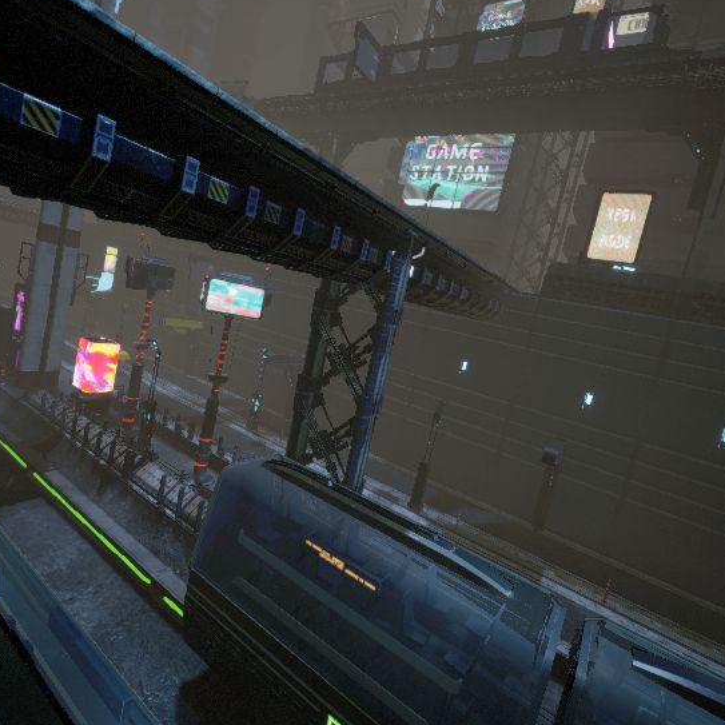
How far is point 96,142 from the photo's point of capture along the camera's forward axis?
5.34 metres

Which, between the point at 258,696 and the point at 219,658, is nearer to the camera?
the point at 258,696

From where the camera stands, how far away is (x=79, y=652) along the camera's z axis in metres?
5.51

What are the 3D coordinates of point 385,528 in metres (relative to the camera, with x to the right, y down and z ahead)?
(0.47, 3.51, 9.31)

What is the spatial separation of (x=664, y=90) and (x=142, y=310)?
44168 millimetres

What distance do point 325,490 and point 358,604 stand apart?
2.40 metres

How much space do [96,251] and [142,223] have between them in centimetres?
4951

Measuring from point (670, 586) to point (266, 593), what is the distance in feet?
62.8

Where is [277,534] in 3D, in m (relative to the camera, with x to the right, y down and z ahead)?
(-2.13, 4.23, 10.70)

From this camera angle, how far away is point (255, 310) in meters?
18.7

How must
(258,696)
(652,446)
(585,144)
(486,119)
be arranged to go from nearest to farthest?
(258,696) < (652,446) < (486,119) < (585,144)

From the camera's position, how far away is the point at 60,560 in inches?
572

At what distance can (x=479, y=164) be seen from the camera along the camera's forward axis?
35.3 m

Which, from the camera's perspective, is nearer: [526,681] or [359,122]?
[526,681]

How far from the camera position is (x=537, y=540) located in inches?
863

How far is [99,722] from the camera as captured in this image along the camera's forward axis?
1001 centimetres

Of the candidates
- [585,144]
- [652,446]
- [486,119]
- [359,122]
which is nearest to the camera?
[652,446]

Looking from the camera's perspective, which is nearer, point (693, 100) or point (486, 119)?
point (693, 100)

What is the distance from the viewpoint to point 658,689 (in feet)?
45.4

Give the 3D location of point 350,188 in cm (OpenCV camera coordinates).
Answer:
(-29, -406, 978)

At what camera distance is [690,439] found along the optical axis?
66.4 feet

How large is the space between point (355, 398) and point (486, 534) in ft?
39.3

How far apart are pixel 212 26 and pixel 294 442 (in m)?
70.6
